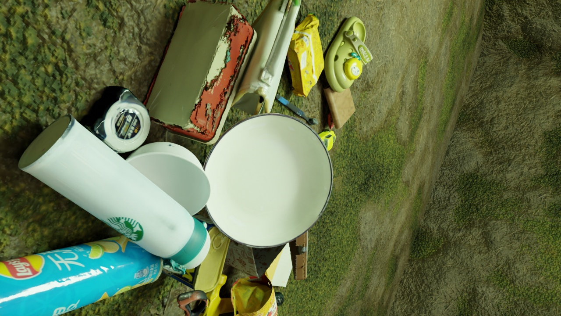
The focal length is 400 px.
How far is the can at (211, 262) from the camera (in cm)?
59.3
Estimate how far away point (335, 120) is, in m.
0.985
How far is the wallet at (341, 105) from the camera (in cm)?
96.5
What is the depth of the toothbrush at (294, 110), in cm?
83.2
